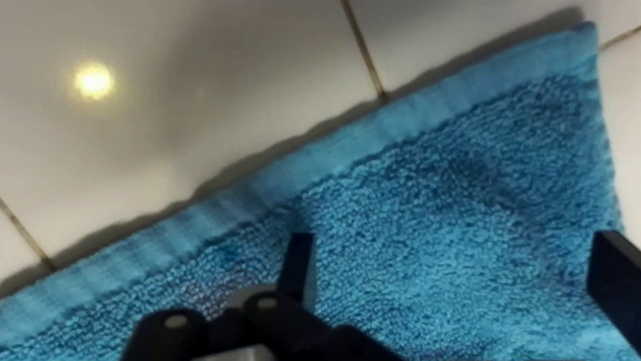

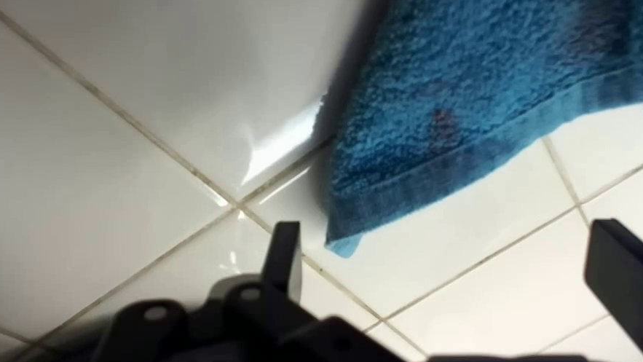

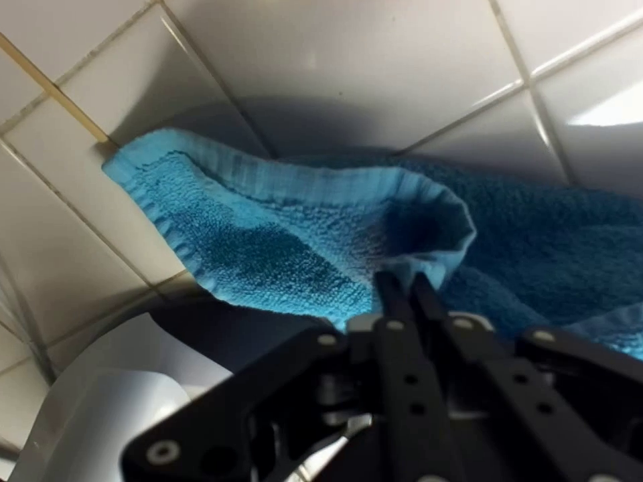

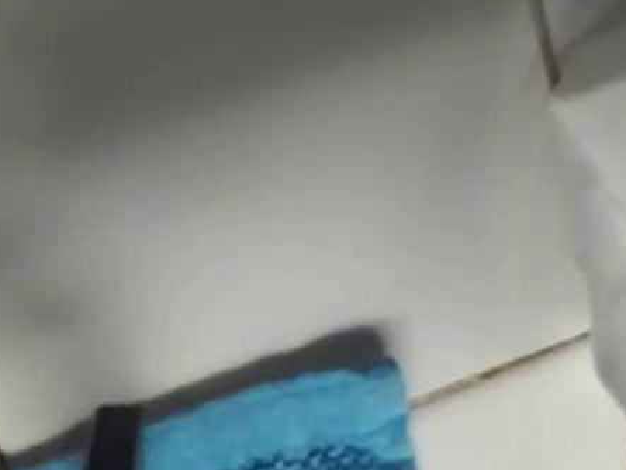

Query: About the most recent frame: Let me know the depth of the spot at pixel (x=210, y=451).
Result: 17.0cm
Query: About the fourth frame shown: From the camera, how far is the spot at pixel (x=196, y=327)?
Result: 16.9cm
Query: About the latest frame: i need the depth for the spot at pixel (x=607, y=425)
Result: 19.3cm
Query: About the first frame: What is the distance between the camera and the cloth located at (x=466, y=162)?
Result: 16.0cm
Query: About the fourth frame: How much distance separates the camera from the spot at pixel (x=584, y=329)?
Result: 19.0cm
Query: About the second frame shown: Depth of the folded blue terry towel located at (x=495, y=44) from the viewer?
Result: 16.8cm
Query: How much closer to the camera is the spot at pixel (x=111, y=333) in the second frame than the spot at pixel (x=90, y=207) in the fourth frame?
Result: 5.9cm
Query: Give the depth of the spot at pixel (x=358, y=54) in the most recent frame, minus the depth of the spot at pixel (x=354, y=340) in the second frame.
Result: 8.2cm
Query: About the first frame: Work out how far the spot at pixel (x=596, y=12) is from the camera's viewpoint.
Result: 15.5cm
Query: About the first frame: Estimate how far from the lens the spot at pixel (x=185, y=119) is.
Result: 15.0cm
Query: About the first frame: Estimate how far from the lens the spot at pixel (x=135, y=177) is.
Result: 15.3cm
